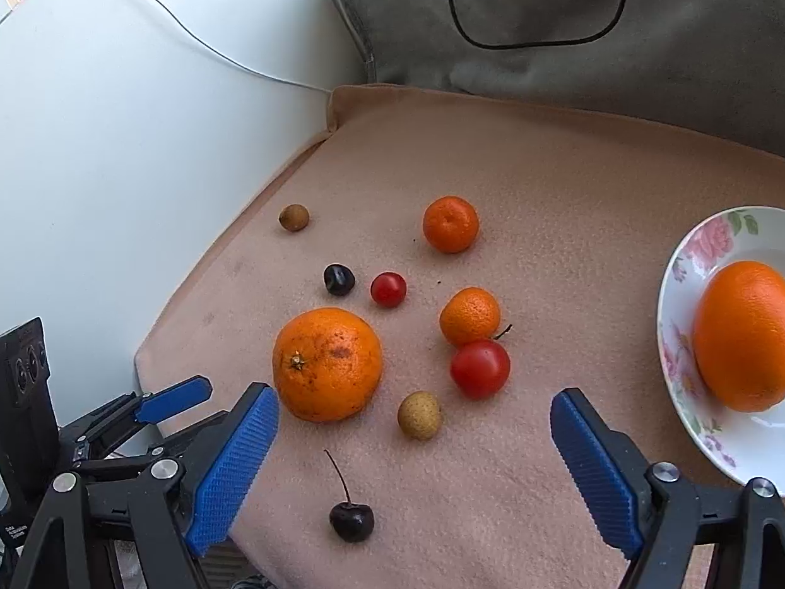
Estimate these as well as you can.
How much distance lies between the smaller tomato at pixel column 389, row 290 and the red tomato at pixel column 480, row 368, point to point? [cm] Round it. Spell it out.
Ten centimetres.
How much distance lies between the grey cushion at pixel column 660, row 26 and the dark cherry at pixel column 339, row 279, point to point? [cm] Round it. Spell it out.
Thirty-two centimetres.
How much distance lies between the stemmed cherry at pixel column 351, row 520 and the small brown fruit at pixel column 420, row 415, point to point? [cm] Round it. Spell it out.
Seven centimetres.
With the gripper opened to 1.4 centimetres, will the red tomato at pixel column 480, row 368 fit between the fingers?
Nope.
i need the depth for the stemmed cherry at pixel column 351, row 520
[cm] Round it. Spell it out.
Eighteen centimetres.
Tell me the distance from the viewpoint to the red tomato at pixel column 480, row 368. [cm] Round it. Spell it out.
Twenty centimetres.
